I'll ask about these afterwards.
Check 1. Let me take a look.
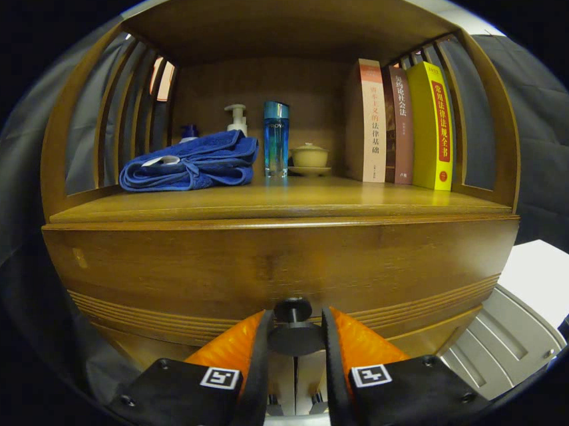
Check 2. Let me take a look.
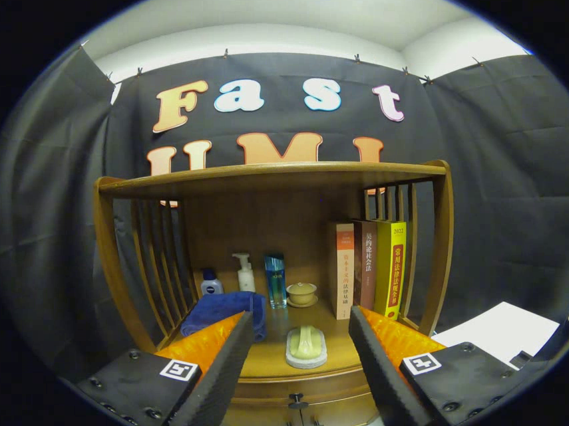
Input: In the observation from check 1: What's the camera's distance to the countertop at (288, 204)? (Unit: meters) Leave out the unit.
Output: 0.140
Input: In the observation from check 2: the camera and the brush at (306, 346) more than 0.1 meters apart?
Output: Yes.
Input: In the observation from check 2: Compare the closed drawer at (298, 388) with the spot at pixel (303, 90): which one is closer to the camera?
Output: closed drawer at (298, 388)
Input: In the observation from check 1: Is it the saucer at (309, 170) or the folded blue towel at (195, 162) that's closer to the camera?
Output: folded blue towel
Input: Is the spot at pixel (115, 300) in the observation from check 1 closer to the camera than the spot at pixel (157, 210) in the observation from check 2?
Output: Yes.
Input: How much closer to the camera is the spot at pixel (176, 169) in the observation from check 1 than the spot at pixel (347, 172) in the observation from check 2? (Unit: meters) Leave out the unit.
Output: 0.060
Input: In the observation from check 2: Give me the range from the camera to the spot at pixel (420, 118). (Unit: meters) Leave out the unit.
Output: 0.996
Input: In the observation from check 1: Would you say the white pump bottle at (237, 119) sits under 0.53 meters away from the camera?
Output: Yes.
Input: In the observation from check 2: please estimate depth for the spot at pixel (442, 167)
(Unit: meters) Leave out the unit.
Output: 0.287
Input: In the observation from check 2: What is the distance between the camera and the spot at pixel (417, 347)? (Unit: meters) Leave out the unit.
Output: 0.072
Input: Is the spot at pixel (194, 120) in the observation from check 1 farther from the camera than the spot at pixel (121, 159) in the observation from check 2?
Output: No.
